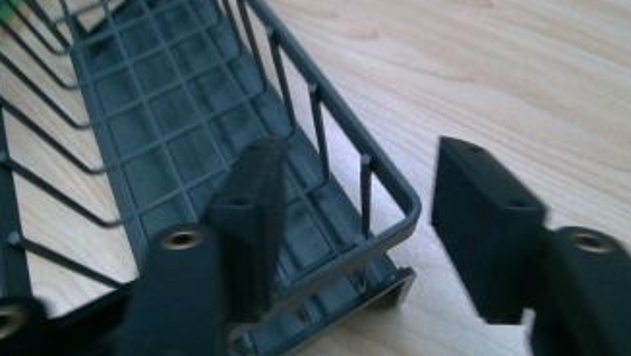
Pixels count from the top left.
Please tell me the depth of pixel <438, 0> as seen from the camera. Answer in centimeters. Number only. 26
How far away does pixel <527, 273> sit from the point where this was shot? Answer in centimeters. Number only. 8
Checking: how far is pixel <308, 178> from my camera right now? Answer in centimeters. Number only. 21
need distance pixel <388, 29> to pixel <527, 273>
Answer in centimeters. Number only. 21
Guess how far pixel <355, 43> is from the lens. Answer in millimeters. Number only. 254
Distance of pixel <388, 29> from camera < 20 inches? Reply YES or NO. YES
